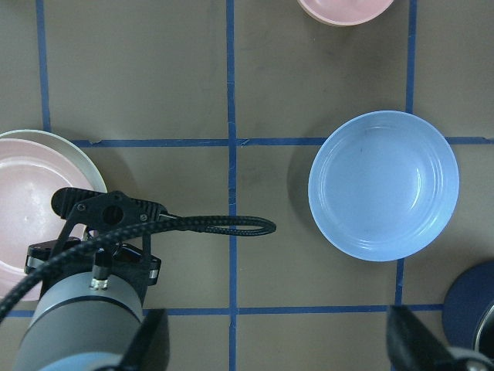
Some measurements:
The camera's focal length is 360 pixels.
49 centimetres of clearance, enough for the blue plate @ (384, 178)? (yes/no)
yes
